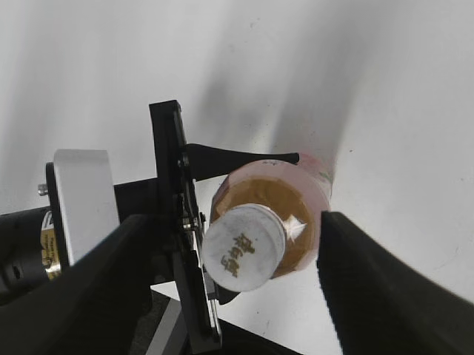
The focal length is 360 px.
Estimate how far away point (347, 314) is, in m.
0.095
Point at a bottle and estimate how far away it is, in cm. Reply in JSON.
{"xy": [262, 236], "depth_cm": 13.6}
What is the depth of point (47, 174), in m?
0.159
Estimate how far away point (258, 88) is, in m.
0.352
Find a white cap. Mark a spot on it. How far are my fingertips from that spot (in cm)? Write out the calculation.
Where the fingertips would meet: pixel (235, 239), depth ≈ 12.1 cm
White cap: pixel (242, 251), depth ≈ 13.7 cm
Ahead = object depth − fingertip depth = 13.7 − 12.1 = 1.6 cm
Right of the fingertips ≈ 0.3 cm
Down from the fingertips ≈ 0.7 cm
Total distance = √(ahead² + right² + down²) = √(1.6² + 0.3² + 0.7²) = 1.8 cm
